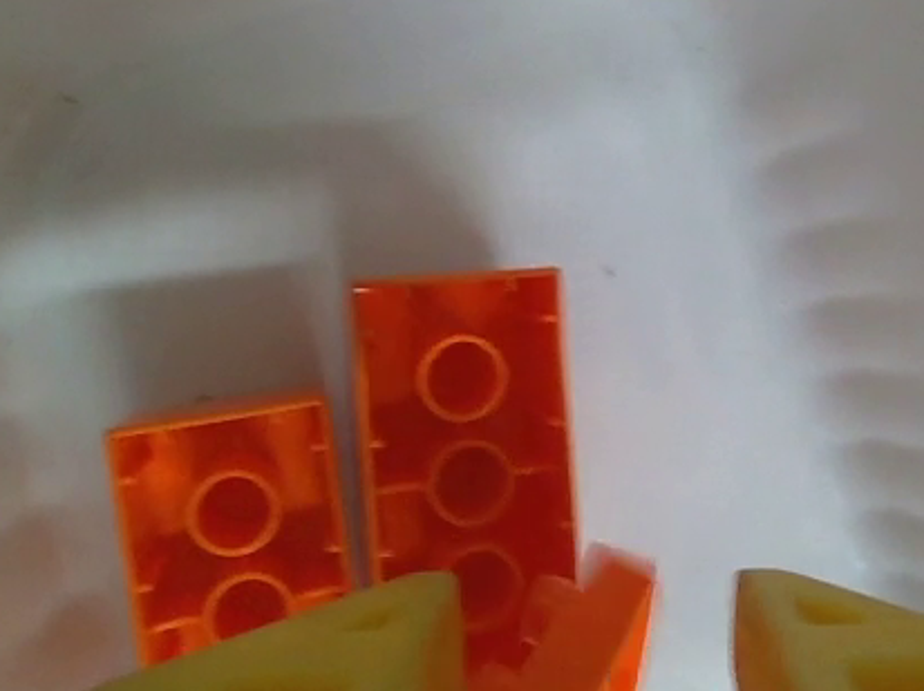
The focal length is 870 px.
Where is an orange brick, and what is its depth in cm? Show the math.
Pixel: (224, 490)
Endpoints: (124, 544), (338, 510)
Span in the image = √((338 − 124)² + (544 − 510)²) = 217 px
Real span ≈ 3.1 cm
Distance from the camera = focal length × real span ÷ span in the image = 870 × 3.1 ÷ 217 = 12.4 cm
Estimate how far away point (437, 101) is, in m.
0.161
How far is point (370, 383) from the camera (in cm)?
12.7
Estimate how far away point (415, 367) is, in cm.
12.9
